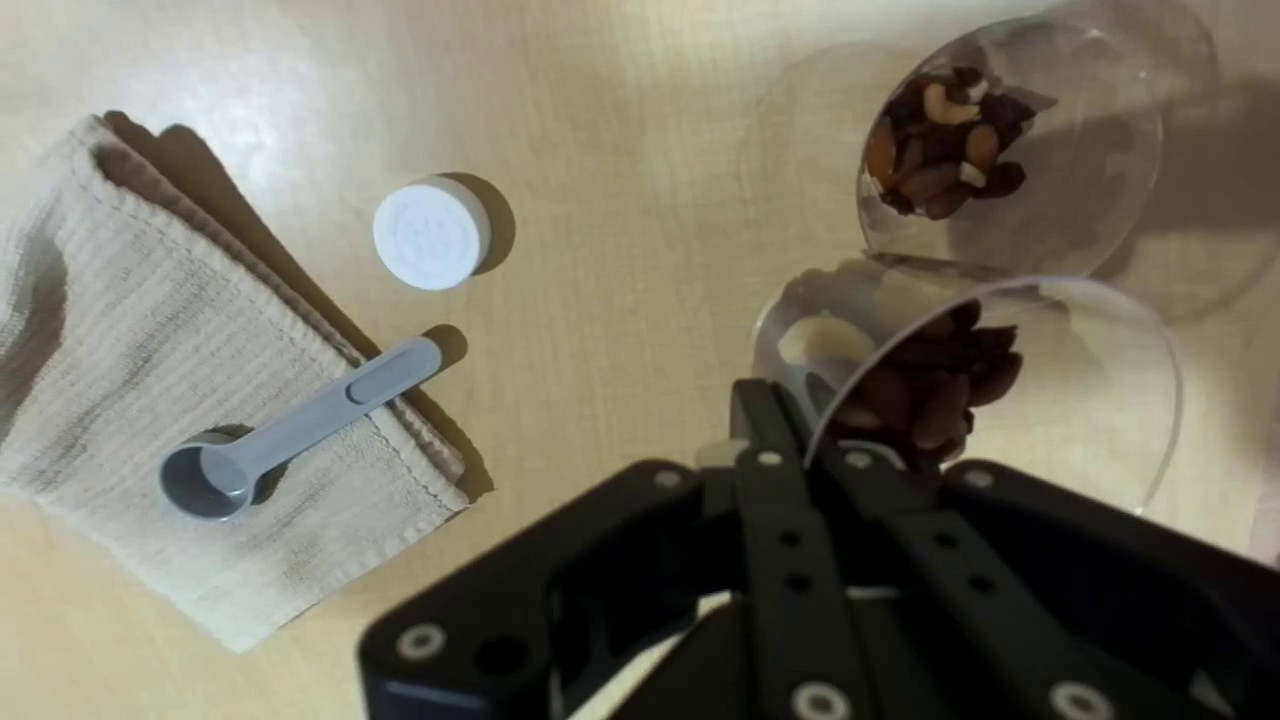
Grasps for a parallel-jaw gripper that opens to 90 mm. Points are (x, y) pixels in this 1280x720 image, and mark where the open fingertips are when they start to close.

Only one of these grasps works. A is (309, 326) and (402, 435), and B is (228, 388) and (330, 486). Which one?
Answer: B

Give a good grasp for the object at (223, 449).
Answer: [[248, 400], [322, 469]]

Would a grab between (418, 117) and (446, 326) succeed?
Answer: Yes

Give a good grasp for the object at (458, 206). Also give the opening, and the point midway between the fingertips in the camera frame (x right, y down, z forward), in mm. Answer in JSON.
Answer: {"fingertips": [[387, 163], [489, 290]], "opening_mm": 65, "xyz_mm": [-86, -55, 307]}

